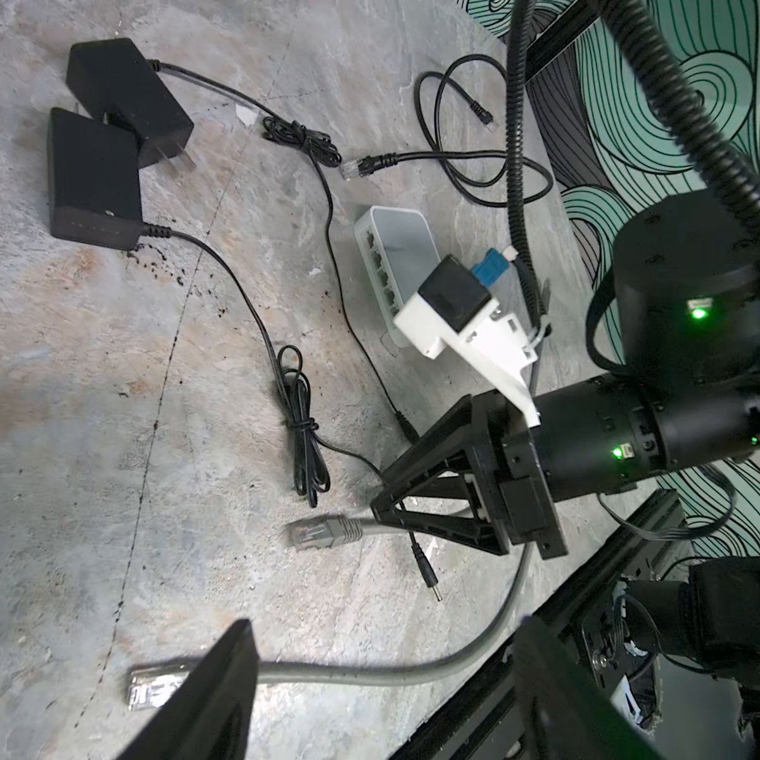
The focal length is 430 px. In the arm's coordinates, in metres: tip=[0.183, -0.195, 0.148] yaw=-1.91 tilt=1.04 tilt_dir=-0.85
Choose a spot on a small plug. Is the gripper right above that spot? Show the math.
Small plug: at (417, 552)
Where the gripper would land: (180, 607)
Gap right in the picture ≈ 0.146 m
Gap up in the picture ≈ 0.026 m
Picture right, in the arm's axes = (cos(yaw), sin(yaw)) = (cos(-1.91), sin(-1.91)) = (-0.333, -0.943)
Picture up, in the arm's axes = (-sin(yaw), cos(yaw)) = (0.943, -0.333)
Move = gap right × picture right + gap up × picture up = 0.146 × (-0.333, -0.943) + 0.026 × (0.943, -0.333) = (-0.024, -0.146) m
New position = tip + move = (0.183, -0.195) + (-0.024, -0.146) = (0.159, -0.341) m
Length of the move = √((-0.024)² + (-0.146)²) = 0.148 m
Lined up (within 0.02 m)? 0.148 ≥ 0.02, so no
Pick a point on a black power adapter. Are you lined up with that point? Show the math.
Black power adapter: at (118, 88)
Where the gripper would land: (180, 607)
Gap right in the picture ≈ -0.077 m
Gap up in the picture ≈ 0.226 m
Picture right, in the arm's axes = (cos(yaw), sin(yaw)) = (cos(-1.91), sin(-1.91)) = (-0.333, -0.943)
Picture up, in the arm's axes = (-sin(yaw), cos(yaw)) = (0.943, -0.333)
Move = gap right × picture right + gap up × picture up = -0.077 × (-0.333, -0.943) + 0.226 × (0.943, -0.333) = (0.239, -0.003) m
New position = tip + move = (0.183, -0.195) + (0.239, -0.003) = (0.422, -0.198) m
Length of the move = √(0.239² + (-0.003)²) = 0.239 m
Lined up (within 0.02 m)? 0.239 ≥ 0.02, so no
